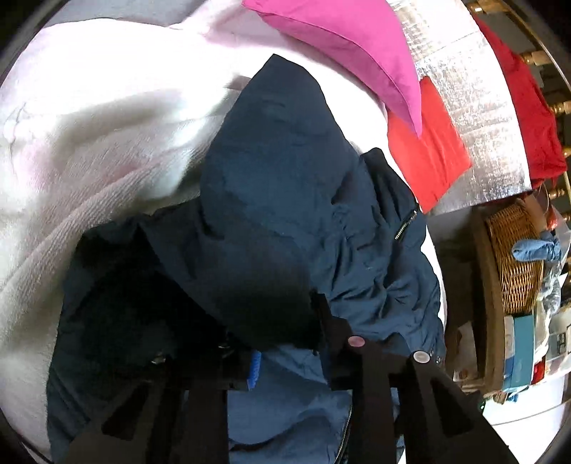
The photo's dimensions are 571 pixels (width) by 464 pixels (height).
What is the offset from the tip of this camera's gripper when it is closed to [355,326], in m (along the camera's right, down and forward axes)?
(0.048, 0.021, 0.004)

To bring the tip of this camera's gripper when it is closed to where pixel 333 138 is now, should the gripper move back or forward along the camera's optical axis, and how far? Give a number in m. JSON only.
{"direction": "forward", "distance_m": 0.026}

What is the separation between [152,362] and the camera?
0.225ft

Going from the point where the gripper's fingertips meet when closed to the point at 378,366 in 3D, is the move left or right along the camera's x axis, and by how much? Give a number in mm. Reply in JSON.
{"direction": "right", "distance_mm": 33}

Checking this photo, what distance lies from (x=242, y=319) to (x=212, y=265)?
0.027 m

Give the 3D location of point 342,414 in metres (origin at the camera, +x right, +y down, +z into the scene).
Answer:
(0.052, 0.157, 0.151)

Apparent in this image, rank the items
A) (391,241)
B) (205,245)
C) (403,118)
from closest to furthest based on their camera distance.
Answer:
(205,245)
(391,241)
(403,118)

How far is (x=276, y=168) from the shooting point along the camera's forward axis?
0.356 ft

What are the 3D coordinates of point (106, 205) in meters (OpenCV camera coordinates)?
(-0.081, -0.017, 0.074)

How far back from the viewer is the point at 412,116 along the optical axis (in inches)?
11.61

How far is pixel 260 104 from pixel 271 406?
0.180 metres

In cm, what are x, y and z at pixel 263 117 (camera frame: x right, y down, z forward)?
(-1.2, -7.3, 11.2)

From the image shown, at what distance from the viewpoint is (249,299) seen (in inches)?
3.55

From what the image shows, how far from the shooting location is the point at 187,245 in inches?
3.25

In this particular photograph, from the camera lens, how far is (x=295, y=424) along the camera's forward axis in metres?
0.110

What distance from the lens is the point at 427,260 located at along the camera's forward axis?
0.347 meters

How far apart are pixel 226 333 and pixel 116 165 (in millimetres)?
105

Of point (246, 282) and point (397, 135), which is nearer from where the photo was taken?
point (246, 282)

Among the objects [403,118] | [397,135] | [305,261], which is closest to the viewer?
[305,261]

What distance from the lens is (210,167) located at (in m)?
0.092

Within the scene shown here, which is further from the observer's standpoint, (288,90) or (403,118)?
(403,118)

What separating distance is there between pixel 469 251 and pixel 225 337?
4.048 feet

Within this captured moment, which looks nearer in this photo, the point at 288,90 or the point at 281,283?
the point at 281,283

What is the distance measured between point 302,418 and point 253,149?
17.1 centimetres

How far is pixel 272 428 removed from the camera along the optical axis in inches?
3.85

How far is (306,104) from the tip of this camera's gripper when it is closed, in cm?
13.7

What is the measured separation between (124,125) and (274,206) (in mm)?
108
